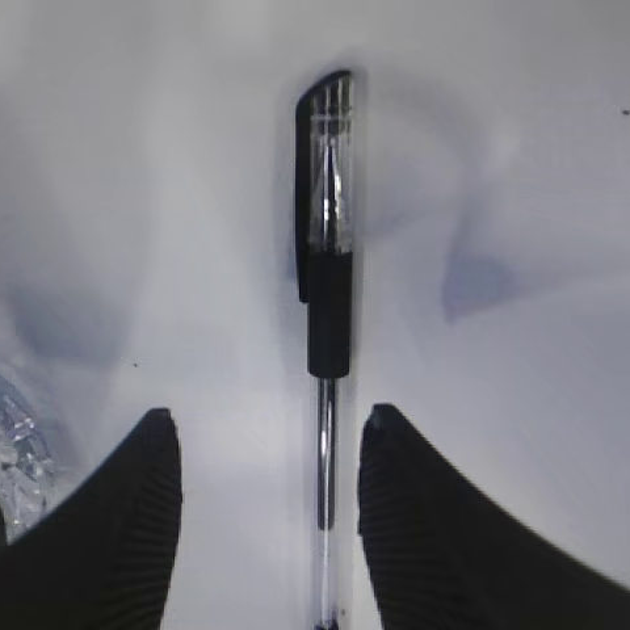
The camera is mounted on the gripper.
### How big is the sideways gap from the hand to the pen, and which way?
Right: 0.6 inches.

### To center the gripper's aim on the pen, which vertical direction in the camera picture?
Up.

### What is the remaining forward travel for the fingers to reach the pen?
About 1.7 inches.

